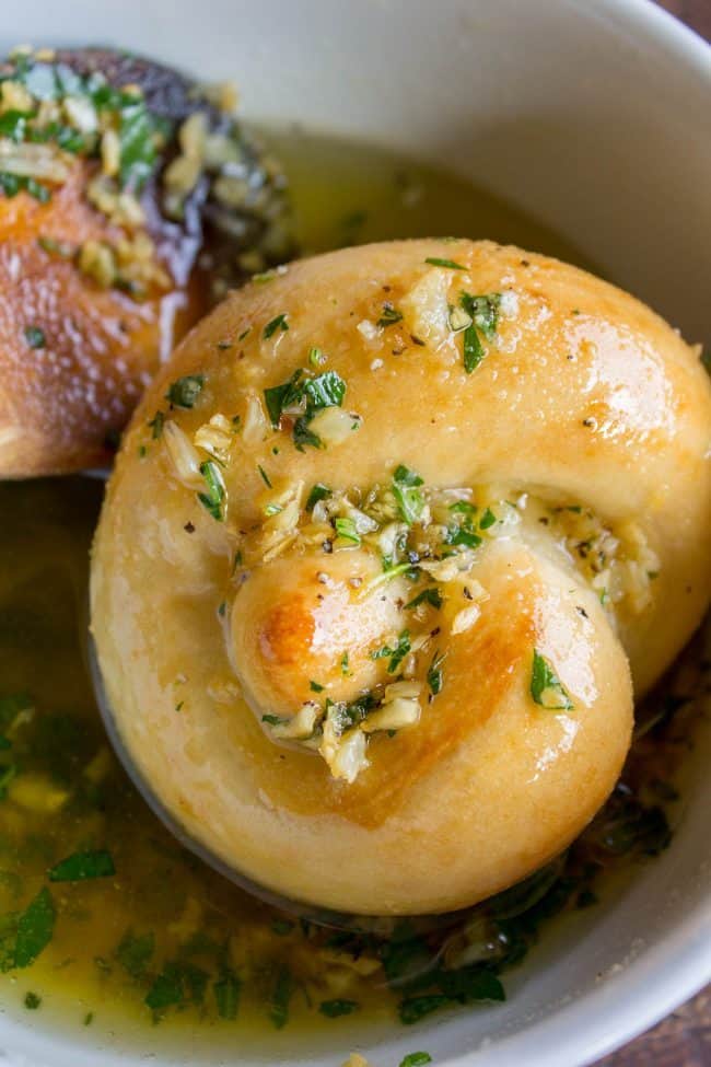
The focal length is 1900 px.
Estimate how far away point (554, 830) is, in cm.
21.3
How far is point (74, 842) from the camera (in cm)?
24.4
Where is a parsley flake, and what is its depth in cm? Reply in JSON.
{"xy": [478, 325], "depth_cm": 21.1}
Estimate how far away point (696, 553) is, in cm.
22.6
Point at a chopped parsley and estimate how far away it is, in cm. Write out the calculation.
Position in the image: (454, 992)
Opposite edges: (399, 1011), (497, 977)
Size in pixels = sqrt((497 - 399)**2 + (1011 - 977)**2) = 104 px
True size ~ 1.2 cm
Distance from the camera = focal length * true size / size in pixels = 1900 * 1.2 / 104 = 21.9 cm
